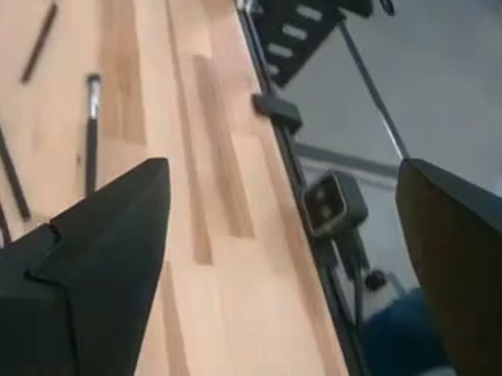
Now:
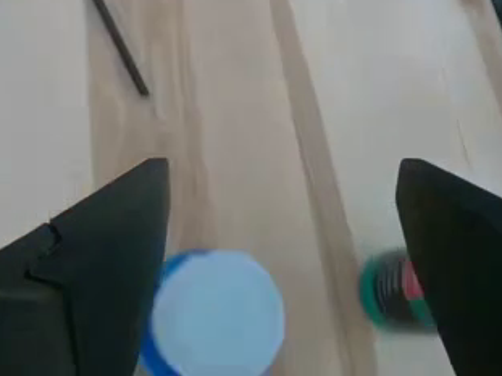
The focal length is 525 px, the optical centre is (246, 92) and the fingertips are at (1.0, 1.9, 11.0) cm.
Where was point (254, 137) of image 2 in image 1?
out of view
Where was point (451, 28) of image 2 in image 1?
[299, 336]
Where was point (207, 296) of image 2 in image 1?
out of view
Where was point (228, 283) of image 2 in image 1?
out of view
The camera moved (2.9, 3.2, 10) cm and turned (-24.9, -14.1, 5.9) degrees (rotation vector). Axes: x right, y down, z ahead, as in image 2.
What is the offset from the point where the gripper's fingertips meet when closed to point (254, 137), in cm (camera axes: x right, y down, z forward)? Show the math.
Match in image 1: out of view, so can't triangulate
Depth by eye ≈ 23.5 cm
Right of the camera = (x − centre x) × depth / focal length = (254 − 246) × 23.5 / 525 = 0.4 cm
Down from the camera = (y − centre y) × depth / focal length = (137 − 92) × 23.5 / 525 = 2.0 cm
From the fingertips = (right, down, depth) − fingertips = (0.4, 2.0, 23.5) − (1.0, 1.9, 11.0) = (-0.6, 0.1, 12.5) cm
If I closed now, would that point be between the fingertips? no
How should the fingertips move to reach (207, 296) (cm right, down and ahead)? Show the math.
Match in image 1: out of view, so can't triangulate
Depth by eye ≈ 12.0 cm
Right of the camera = (x − centre x) × depth / focal length = (207 − 246) × 12.0 / 525 = -0.9 cm
Down from the camera = (y − centre y) × depth / focal length = (296 − 92) × 12.0 / 525 = 4.7 cm
From the fingertips = (right, down, depth) − fingertips = (-0.9, 4.7, 12.0) − (1.0, 1.9, 11.0) = (-1.9, 2.8, 1.0) cm
If I closed now, would that point be between the fingertips? no
